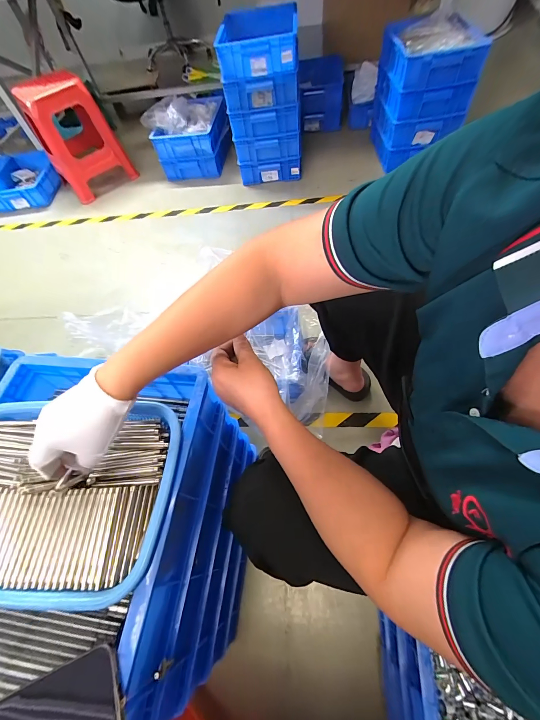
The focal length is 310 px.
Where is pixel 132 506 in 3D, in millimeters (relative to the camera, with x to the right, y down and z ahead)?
(-155, 165, 349)

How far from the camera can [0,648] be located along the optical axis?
341mm

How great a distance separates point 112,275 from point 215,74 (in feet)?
4.55

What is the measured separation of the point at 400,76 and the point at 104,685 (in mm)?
1743

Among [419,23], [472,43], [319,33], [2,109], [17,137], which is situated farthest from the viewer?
[17,137]

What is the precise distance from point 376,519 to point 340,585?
0.11m

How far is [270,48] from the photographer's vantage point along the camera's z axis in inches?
42.46

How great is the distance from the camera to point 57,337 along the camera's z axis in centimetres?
114.3

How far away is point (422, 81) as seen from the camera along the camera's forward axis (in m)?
1.12

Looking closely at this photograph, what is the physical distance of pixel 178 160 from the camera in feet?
4.90

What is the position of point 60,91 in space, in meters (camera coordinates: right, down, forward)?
(-0.869, -1.109, 1.285)

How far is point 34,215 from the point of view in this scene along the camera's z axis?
153.8cm

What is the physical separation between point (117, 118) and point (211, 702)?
8.633 ft

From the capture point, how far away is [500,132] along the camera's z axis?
0.18 m

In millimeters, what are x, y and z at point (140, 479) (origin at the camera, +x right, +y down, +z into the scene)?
(-151, 140, 363)

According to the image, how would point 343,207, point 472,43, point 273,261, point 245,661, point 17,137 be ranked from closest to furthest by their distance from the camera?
point 343,207, point 273,261, point 245,661, point 472,43, point 17,137

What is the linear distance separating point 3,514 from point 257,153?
4.902 ft

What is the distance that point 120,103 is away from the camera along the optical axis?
6.333 ft

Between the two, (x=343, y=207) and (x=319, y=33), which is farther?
(x=319, y=33)

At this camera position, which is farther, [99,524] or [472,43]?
[472,43]

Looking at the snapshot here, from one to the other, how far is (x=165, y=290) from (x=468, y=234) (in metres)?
1.35

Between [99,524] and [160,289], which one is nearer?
[99,524]

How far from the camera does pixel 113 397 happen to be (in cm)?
29.6
